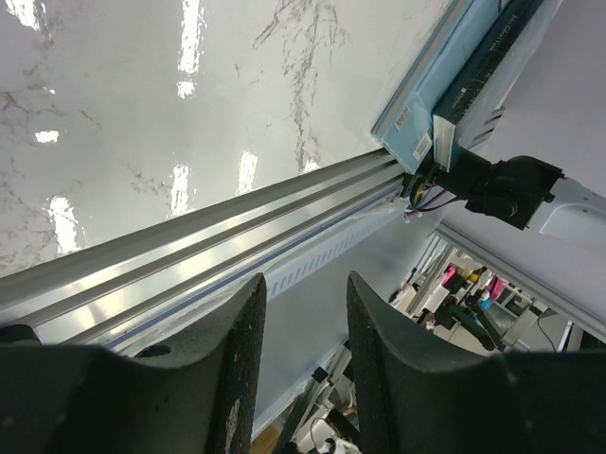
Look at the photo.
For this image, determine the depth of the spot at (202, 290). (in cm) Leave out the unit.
26.0
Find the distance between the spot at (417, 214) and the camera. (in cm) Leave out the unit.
61.3
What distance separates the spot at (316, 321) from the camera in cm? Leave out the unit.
54.1
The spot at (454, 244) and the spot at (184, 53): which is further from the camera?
spot at (454, 244)
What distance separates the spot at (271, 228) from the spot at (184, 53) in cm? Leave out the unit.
15.5
